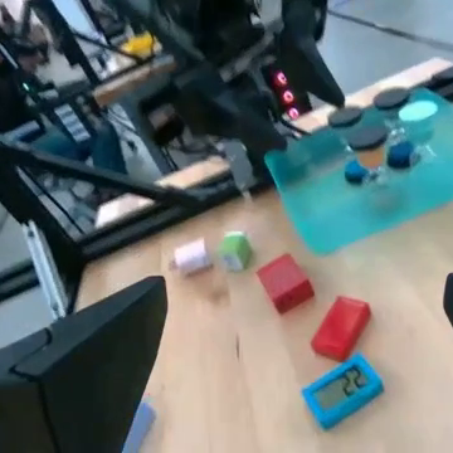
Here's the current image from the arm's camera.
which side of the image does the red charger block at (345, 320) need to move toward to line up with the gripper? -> Left.
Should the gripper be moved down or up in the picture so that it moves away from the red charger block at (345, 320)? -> Up.
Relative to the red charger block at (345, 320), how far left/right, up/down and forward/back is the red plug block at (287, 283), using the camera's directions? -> 0.054 metres left; 0.028 metres up; 0.050 metres forward.
